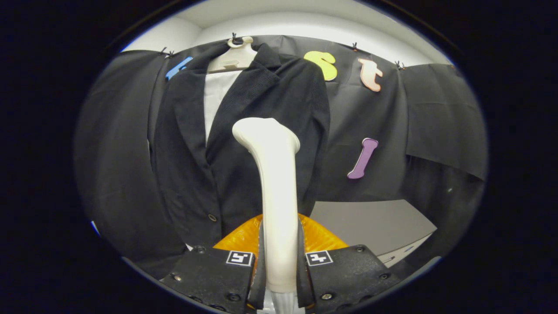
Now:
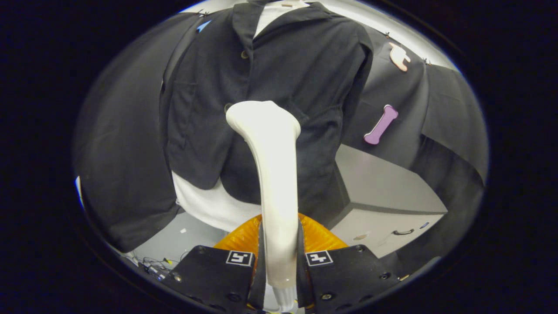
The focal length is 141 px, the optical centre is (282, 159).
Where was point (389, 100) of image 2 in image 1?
[366, 132]
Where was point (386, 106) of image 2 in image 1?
[364, 140]
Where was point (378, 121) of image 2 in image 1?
[359, 157]
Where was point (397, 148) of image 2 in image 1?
[383, 174]
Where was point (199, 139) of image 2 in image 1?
[199, 232]
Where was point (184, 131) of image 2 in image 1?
[186, 225]
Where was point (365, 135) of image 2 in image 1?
[348, 174]
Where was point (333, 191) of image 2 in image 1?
hidden
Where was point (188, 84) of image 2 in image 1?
[173, 193]
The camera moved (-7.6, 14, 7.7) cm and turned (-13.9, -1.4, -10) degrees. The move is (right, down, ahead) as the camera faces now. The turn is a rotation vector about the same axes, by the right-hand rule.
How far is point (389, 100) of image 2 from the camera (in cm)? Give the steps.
Same point in image 1: (366, 132)
Lens distortion: too large to triangulate
Estimated depth ≈ 55.6 cm
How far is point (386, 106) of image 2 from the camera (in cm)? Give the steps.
Same point in image 1: (364, 140)
Lens distortion: too large to triangulate
Estimated depth ≈ 58.2 cm
